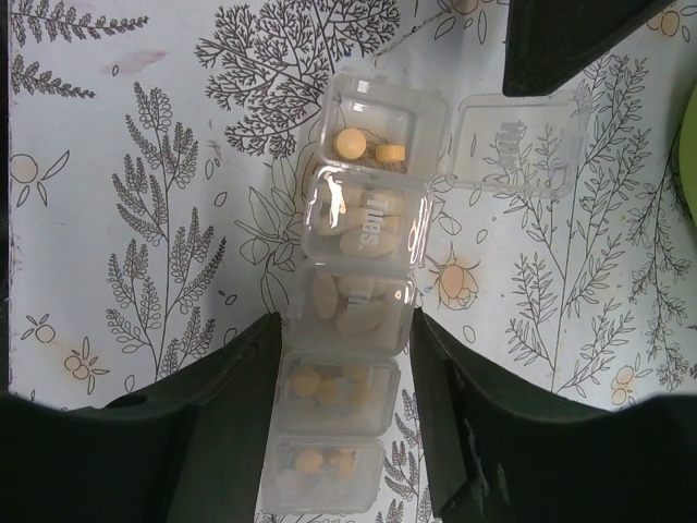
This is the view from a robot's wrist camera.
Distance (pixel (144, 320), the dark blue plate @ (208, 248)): Not in the image.
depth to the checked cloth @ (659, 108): Not in this picture.
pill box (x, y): (349, 311)
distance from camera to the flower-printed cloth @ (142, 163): 14 cm.
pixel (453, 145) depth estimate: 16 cm.
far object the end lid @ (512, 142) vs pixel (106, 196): The end lid @ (512, 142).
